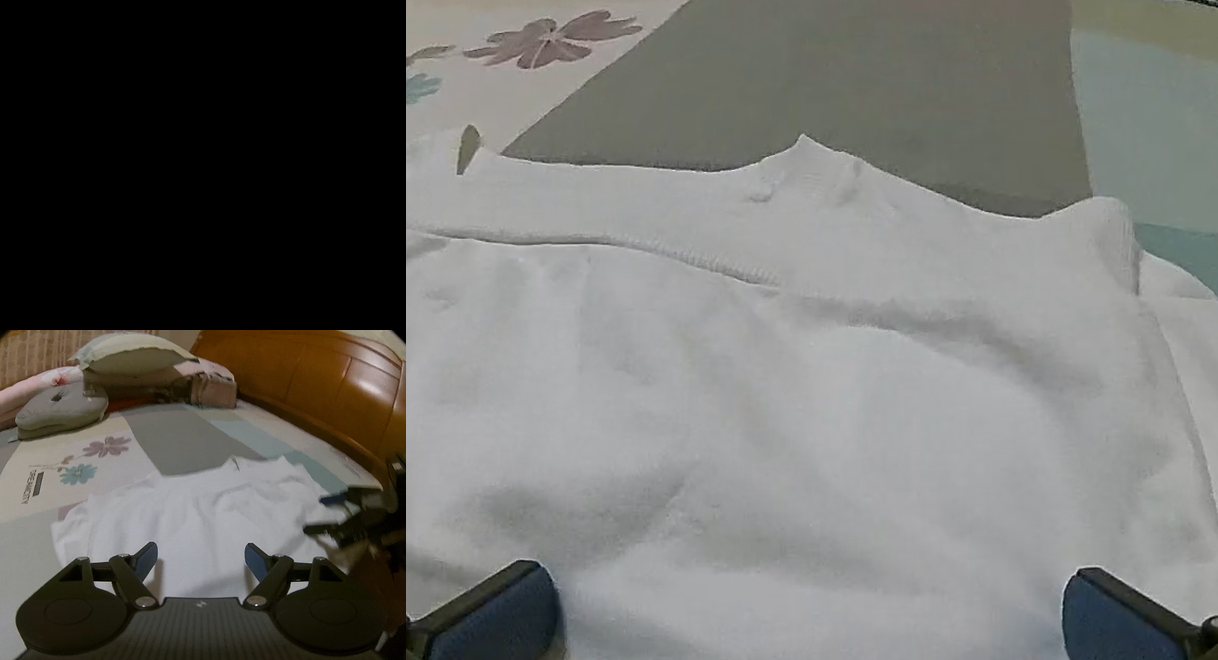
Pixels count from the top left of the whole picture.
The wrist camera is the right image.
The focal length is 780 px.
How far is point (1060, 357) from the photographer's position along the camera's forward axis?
0.184m

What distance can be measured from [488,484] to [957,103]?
26.7 centimetres

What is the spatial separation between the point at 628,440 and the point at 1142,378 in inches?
4.71

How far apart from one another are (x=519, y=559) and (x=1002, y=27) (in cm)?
41.1

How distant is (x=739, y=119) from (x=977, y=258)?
15.3 cm

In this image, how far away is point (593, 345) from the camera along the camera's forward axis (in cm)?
19.1

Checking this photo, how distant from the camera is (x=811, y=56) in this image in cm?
39.5

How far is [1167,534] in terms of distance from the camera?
14.2 cm

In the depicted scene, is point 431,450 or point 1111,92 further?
point 1111,92

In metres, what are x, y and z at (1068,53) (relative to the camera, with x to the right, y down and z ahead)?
(0.143, -0.157, 0.409)

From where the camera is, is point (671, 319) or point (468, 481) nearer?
point (468, 481)

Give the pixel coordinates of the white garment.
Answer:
(669, 404)

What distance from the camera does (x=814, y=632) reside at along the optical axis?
0.130m

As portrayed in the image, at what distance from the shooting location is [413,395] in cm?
17.8

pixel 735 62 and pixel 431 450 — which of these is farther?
pixel 735 62

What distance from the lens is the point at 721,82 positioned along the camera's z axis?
1.206 feet

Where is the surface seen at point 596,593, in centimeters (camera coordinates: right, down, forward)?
(-4.0, 4.8, 13.6)

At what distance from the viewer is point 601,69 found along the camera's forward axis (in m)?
0.395
